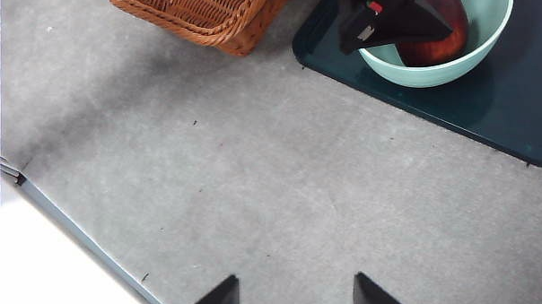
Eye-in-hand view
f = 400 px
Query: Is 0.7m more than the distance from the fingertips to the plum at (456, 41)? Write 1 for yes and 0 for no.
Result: 1
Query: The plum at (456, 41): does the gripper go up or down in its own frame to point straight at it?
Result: up
